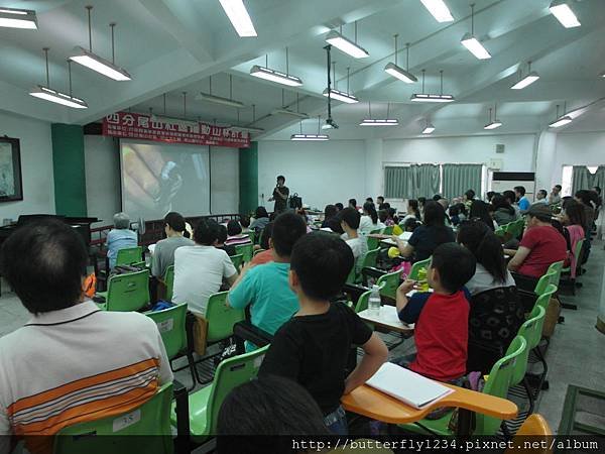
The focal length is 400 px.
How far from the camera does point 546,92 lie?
9.52 meters

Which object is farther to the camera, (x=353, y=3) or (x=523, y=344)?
(x=353, y=3)

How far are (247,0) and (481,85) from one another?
18.3ft

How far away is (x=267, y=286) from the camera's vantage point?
202 cm

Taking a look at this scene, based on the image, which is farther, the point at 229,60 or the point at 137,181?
the point at 137,181

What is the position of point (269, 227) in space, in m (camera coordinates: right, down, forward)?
(-0.25, 0.00, 3.09)

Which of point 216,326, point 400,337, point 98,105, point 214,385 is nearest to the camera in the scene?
point 214,385

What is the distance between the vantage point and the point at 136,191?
30.7ft

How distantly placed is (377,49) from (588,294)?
5176mm

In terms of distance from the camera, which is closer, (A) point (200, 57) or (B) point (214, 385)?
(B) point (214, 385)

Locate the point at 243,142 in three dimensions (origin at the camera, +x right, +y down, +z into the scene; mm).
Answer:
(-1697, -2423, 11602)

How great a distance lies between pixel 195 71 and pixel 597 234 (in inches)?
444

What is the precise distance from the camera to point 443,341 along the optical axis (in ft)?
6.52

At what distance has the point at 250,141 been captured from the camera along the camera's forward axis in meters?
12.0

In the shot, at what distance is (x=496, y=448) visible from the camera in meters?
2.37

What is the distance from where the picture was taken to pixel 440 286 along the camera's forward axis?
2.04m

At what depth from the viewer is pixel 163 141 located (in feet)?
31.4

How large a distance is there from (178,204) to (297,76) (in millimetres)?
4824

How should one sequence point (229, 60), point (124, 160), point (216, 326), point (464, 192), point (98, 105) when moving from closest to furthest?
1. point (216, 326)
2. point (229, 60)
3. point (98, 105)
4. point (124, 160)
5. point (464, 192)

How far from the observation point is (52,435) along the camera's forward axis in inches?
45.6

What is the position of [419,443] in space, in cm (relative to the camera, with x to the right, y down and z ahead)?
(66, 122, 228)

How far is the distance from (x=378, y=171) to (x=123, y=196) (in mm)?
8053

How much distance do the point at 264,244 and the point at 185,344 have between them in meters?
1.20
